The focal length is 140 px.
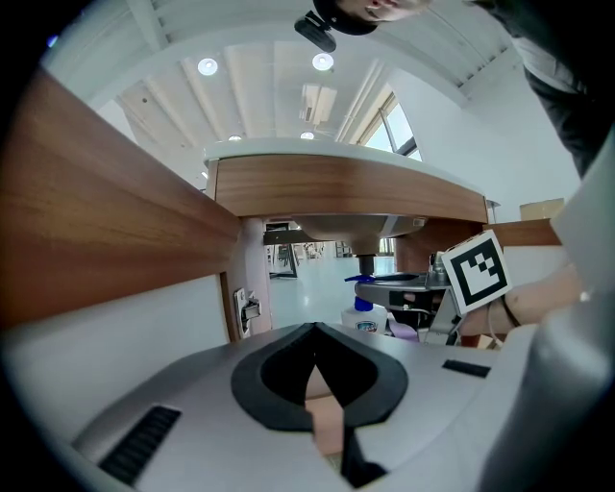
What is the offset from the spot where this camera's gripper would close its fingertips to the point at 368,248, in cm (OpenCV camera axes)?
(13.1, -5.8, 22.3)

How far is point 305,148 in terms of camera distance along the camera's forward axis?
14.9 cm

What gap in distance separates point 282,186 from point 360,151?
0.113 meters

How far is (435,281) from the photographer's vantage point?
142mm

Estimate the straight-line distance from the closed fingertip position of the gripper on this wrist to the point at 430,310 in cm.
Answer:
13.8

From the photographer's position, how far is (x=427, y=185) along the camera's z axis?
177 mm

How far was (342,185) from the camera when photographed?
0.502 ft

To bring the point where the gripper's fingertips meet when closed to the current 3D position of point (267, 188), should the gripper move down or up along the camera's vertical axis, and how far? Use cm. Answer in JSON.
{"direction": "up", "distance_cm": 11.7}

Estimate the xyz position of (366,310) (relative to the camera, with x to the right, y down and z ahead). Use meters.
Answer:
(0.088, 0.095, 0.209)

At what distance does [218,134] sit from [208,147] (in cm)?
820.2

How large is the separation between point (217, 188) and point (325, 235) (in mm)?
232

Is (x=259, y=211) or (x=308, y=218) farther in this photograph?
(x=308, y=218)

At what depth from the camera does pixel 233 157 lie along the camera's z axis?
136 millimetres

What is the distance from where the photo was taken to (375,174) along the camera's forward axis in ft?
0.530

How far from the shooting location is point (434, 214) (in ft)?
0.579

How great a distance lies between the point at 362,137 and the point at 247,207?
6012 millimetres

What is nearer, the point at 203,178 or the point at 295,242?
the point at 295,242

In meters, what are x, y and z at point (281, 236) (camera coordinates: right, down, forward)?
(-0.102, -0.047, 0.500)

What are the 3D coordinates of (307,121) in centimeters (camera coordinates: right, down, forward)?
(-7.2, -424.0, 385.6)

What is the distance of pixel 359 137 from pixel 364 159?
6022 mm

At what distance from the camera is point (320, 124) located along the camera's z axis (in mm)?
4490

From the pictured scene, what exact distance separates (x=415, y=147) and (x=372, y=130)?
206.9 cm

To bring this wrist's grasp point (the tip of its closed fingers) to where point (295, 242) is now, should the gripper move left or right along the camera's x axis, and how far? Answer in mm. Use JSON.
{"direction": "left", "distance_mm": 60}

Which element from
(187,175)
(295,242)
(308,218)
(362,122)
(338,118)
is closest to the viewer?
(308,218)

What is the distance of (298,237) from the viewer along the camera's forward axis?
507 millimetres

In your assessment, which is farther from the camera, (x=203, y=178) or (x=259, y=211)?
(x=203, y=178)

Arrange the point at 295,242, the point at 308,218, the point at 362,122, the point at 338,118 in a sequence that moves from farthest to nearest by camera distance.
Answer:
the point at 338,118 → the point at 362,122 → the point at 295,242 → the point at 308,218
